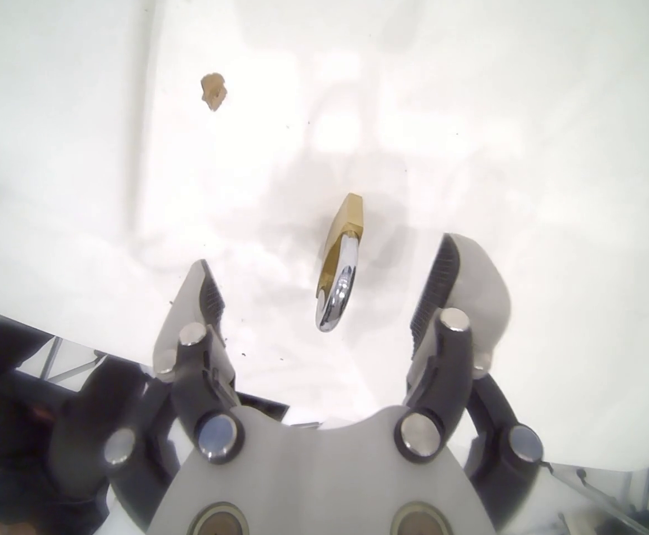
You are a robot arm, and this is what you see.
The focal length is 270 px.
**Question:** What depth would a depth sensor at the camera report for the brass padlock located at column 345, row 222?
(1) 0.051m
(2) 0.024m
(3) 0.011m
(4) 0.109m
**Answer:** 4

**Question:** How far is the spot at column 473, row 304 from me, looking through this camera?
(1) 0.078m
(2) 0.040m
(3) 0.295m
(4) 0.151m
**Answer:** 1

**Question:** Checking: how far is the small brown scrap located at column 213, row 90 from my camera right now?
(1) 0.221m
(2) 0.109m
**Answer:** 2

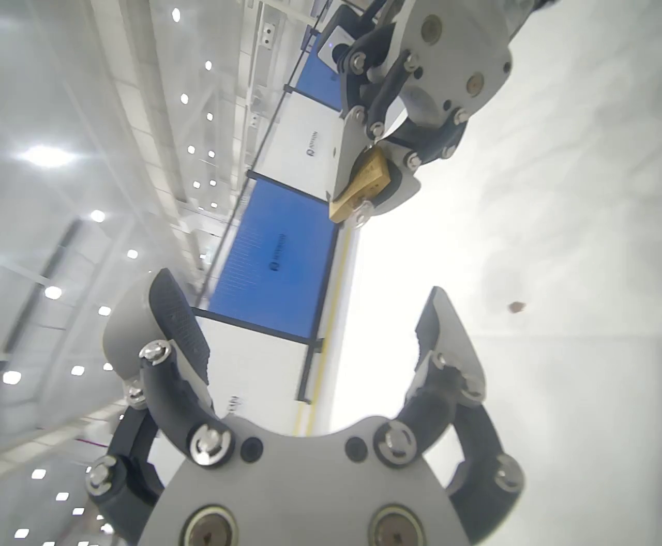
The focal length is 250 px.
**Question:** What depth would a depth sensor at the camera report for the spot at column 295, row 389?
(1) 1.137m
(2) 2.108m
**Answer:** 2

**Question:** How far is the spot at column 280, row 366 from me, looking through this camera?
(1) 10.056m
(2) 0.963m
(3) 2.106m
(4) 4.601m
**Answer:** 3

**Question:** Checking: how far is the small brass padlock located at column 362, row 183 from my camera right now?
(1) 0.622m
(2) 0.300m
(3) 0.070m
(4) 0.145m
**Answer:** 4

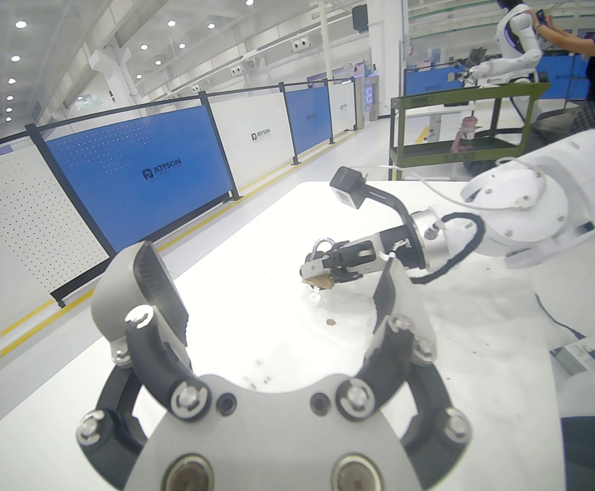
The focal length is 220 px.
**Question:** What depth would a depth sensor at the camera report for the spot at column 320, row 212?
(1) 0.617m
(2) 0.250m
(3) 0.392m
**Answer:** 1

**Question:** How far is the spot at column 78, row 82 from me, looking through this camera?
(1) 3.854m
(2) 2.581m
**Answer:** 1

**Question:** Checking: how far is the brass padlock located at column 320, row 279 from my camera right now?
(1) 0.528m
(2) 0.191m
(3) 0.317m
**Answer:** 3

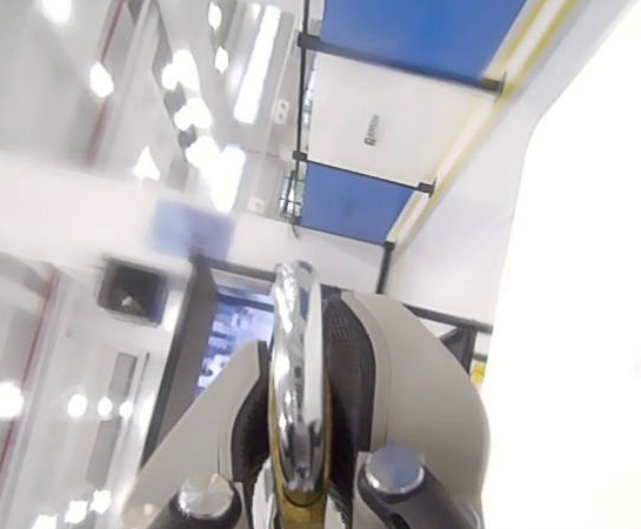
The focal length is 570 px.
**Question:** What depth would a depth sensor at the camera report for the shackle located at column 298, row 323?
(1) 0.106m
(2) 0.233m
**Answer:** 1

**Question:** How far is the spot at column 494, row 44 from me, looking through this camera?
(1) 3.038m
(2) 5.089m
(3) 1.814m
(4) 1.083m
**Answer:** 1

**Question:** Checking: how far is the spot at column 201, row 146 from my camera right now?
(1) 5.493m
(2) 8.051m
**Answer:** 1

